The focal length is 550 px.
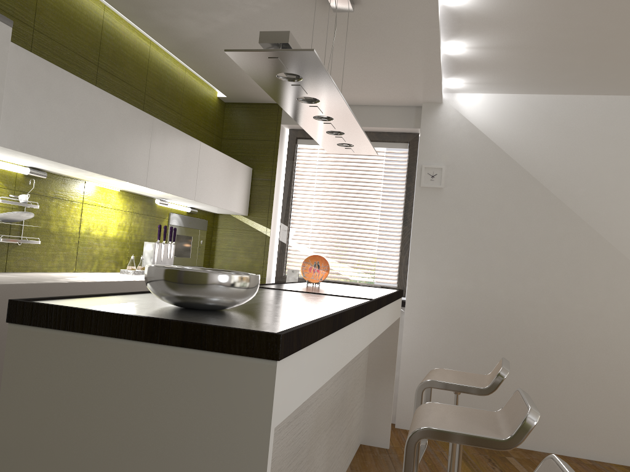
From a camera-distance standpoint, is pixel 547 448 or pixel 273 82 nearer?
pixel 273 82

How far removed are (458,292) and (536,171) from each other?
1.13m

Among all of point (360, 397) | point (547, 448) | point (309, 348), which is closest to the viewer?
point (309, 348)

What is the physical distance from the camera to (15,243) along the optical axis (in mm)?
2754

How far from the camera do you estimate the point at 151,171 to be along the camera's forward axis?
3.31 m

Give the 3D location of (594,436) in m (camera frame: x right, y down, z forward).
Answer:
(2.08, 1.49, 4.05)

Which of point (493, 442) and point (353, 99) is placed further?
point (353, 99)

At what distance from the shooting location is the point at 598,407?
406 centimetres

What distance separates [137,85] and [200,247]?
1.57 metres

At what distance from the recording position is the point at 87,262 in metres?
3.32

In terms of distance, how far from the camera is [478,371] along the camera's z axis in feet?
14.0

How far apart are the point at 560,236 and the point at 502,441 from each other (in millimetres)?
2749

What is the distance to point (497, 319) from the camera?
4267 mm

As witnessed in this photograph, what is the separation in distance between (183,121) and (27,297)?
7.79 feet

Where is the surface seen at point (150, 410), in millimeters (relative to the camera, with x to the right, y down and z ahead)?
(-349, 371, 1158)

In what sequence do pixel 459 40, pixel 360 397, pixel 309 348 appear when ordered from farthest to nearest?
pixel 360 397 → pixel 459 40 → pixel 309 348

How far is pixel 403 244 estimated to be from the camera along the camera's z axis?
4.74m

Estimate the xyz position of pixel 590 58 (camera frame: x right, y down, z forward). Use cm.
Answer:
(178, -115, 353)

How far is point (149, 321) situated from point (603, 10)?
9.55 feet

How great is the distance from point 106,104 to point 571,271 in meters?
3.45

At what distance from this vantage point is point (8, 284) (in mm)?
2149

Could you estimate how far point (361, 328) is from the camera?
2.16 metres

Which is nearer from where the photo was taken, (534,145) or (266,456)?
(266,456)
